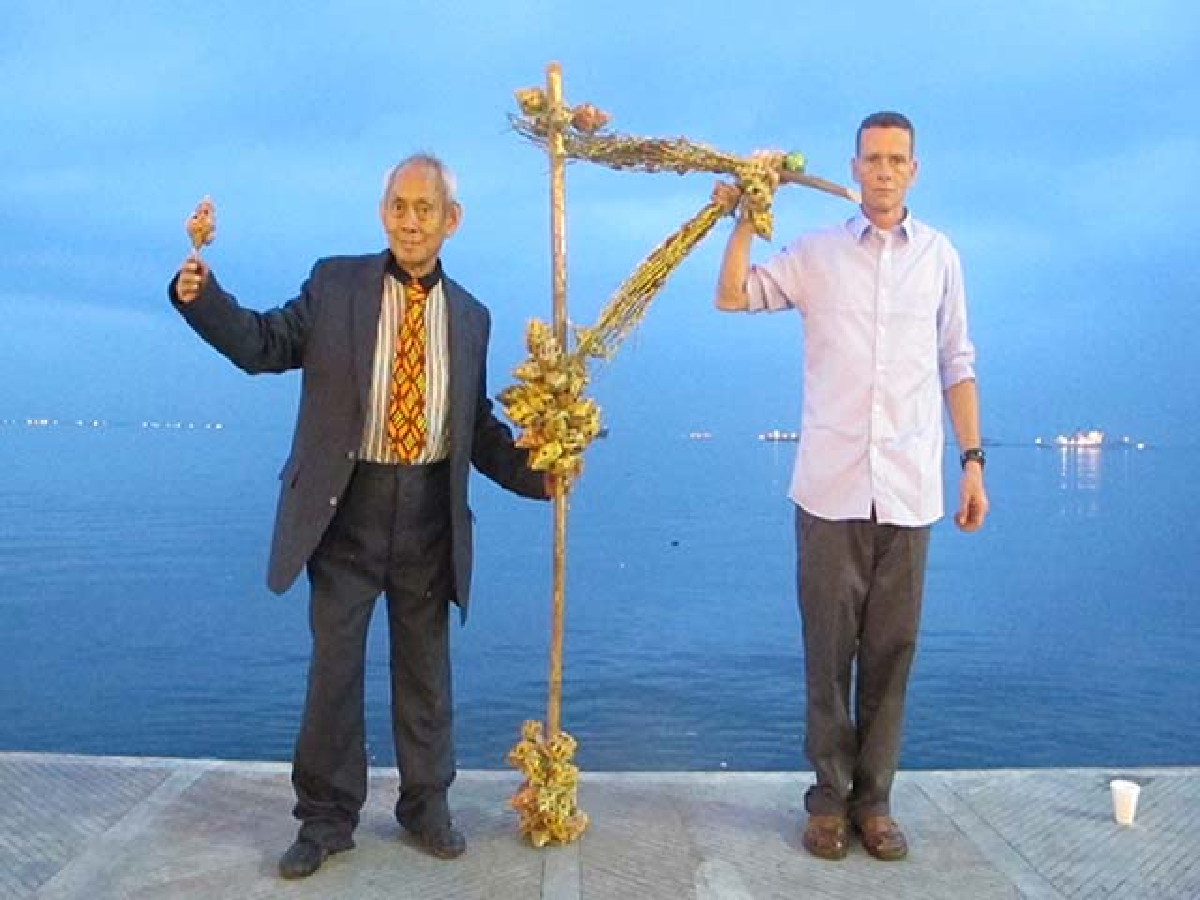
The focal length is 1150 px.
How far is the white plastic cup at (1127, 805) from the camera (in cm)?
417.2
